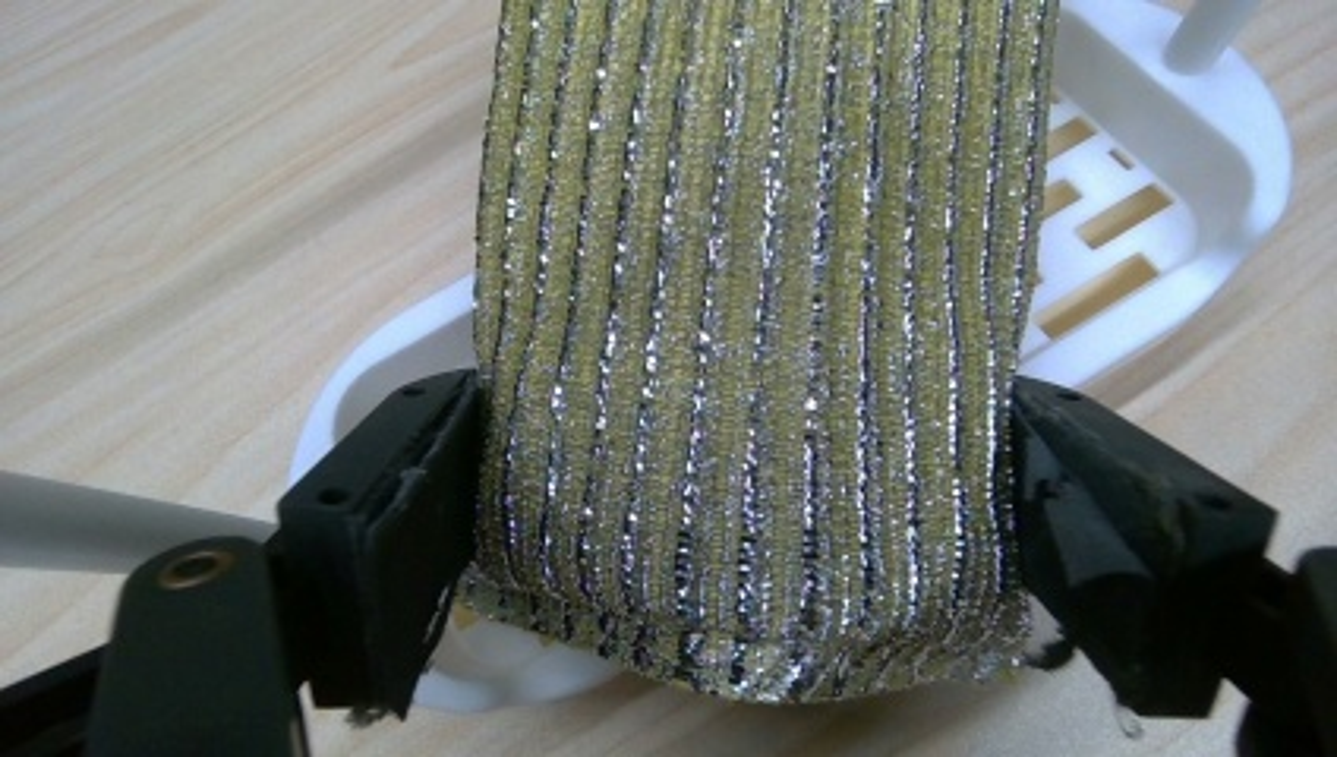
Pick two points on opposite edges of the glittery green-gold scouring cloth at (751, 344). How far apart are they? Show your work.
Real size ≈ 6.6 cm
Opposite edges: (478, 333), (1014, 355)
Size in the image = √((1014 - 478)² + (355 - 333)²) = 536 px
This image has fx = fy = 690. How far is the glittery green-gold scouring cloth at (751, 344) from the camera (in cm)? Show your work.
Depth = focal length × real size / size in the image = 690 × 6.6 / 536 = 8.5 cm
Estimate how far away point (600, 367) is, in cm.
8.2
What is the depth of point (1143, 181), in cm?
11.8
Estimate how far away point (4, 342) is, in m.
0.159
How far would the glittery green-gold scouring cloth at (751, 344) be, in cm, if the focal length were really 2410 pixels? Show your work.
Depth = focal length × real size / size in the image = 2410 × 6.6 / 536 = 29.7 cm
